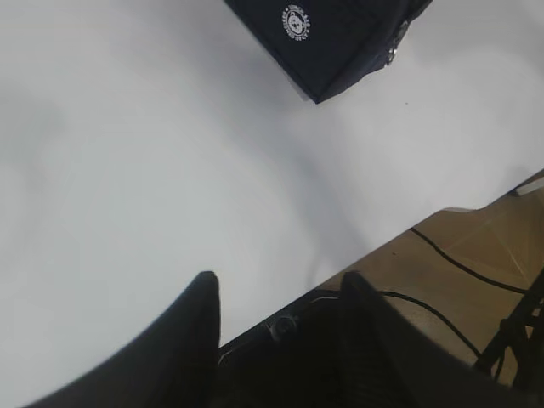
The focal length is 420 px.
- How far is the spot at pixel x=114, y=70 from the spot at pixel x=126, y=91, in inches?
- 1 in
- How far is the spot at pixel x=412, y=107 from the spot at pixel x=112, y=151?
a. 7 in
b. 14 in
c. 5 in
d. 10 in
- b
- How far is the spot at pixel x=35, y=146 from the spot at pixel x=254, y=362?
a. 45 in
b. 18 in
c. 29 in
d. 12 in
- d
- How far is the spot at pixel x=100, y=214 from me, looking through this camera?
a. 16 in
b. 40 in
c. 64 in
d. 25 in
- a
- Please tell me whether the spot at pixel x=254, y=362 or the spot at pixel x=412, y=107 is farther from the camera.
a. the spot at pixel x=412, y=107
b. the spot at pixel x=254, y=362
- a
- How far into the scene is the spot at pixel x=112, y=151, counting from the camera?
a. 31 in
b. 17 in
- b
